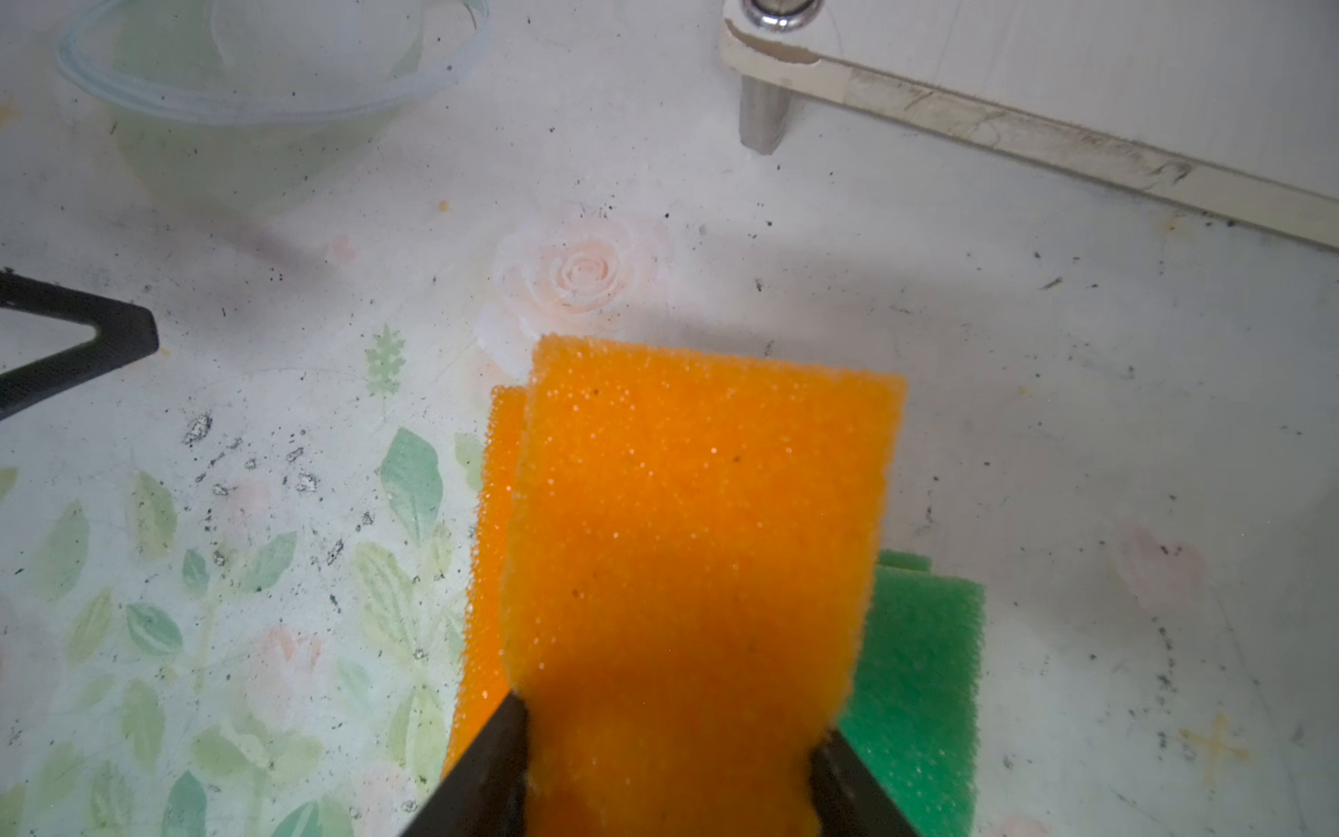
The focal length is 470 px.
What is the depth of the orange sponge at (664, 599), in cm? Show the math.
Physical size ~ 6.4 cm
Opposite edges: (503, 580), (861, 624)
Size in pixels = sqrt((861 - 503)**2 + (624 - 580)**2) = 361 px
Distance from the camera = focal length * physical size / size in pixels = 470 * 6.4 / 361 = 8.3 cm
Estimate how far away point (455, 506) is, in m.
0.23
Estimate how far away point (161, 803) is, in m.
0.22
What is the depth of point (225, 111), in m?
0.27
